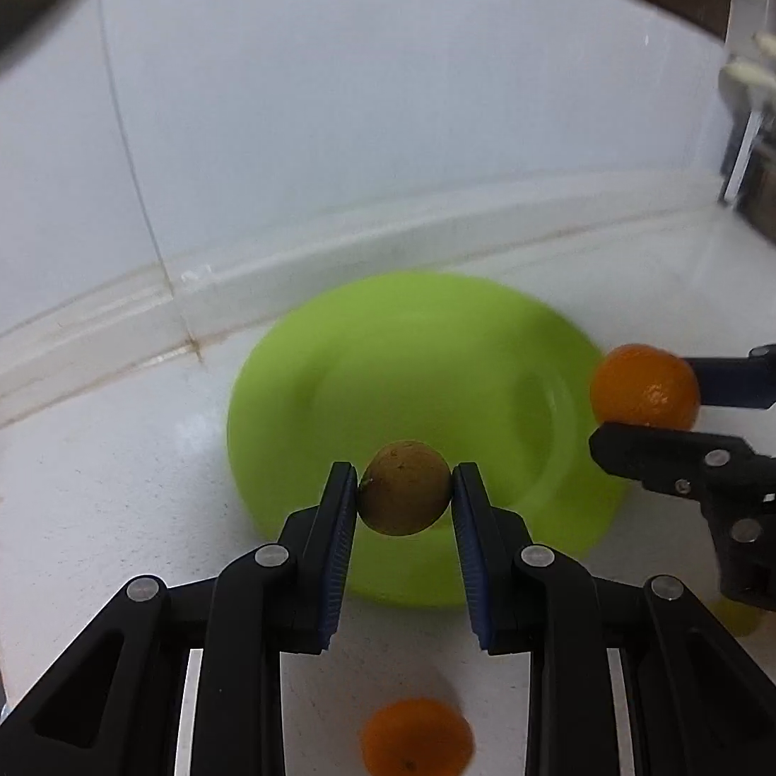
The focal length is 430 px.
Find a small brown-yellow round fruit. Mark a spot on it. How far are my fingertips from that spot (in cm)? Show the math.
Where the fingertips would meet: at (403, 477), depth ~ 13.1 cm
Small brown-yellow round fruit: at (406, 483), depth ~ 10.6 cm
Ahead = object depth - fingertip depth = 10.6 - 13.1 = -2.5 cm
Right of the fingertips ~ 0.1 cm
Down from the fingertips ~ -0.5 cm
Straight-line distance = sqrt(ahead**2 + right**2 + down**2) = sqrt((-2.5)**2 + 0.1**2 + (-0.5)**2) = 2.6 cm
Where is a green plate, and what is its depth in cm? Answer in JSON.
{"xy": [469, 367], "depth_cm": 25.7}
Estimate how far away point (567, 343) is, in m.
0.255
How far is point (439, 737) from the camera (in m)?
0.105
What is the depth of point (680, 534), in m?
0.183
